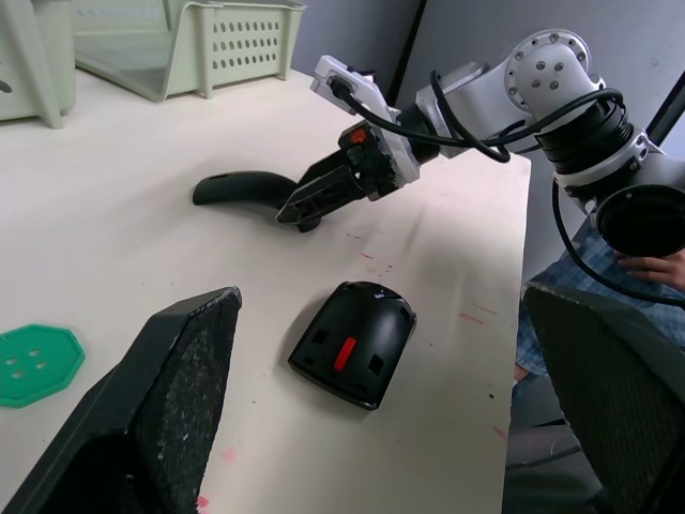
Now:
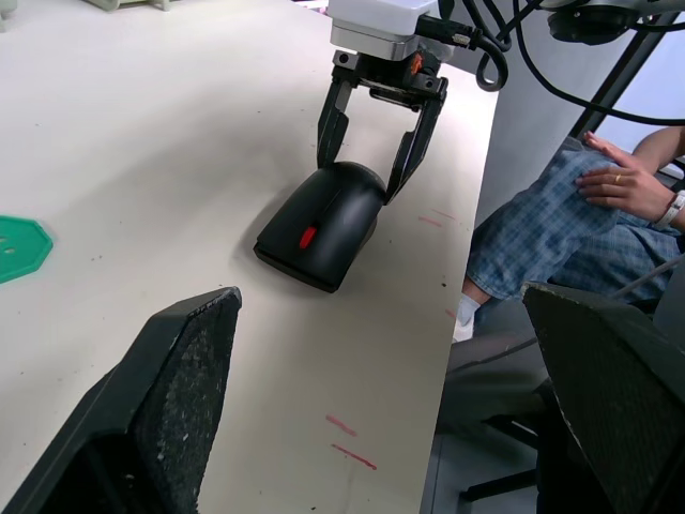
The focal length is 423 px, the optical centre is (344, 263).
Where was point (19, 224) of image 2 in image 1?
[54, 334]
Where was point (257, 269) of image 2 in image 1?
[294, 383]
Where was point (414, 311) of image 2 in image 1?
[461, 430]
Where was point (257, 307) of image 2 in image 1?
[292, 429]
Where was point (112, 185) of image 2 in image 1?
[148, 286]
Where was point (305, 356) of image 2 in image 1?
[344, 491]
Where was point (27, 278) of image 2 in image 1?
[56, 398]
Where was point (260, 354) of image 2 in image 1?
[296, 491]
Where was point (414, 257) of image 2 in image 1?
[457, 362]
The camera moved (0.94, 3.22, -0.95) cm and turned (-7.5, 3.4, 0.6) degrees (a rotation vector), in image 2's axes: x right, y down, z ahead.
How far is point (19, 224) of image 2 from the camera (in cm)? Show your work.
In image 1: (54, 334)
Lens distortion: small
Without the rotation = (54, 334) rotated by (7.5, -3.4, -0.6) degrees = (20, 283)
Disparity in y = 283 - 224 = 59 px
Pixels from centre = 283 - 263 = 20 px
Depth = (focal length * move down - pixels from centre * move ahead) / disparity = (423 * 3.22 - 20 * (-0.95)) / 59 = (1362.06 - (-19)) / 59 = 1381.06 / 59 = 23.4 cm
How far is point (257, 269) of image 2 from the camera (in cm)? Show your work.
In image 1: (294, 383)
Lens distortion: small
Without the rotation = (294, 383) rotated by (7.5, -3.4, -0.6) degrees = (271, 326)
Disparity in y = 326 - 269 = 57 px
Pixels from centre = 326 - 263 = 63 px
Depth = (focal length * move down - pixels from centre * move ahead) / disparity = (423 * 3.22 - 63 * (-0.95)) / 57 = (1362.06 - (-59.85)) / 57 = 1421.91 / 57 = 24.9 cm
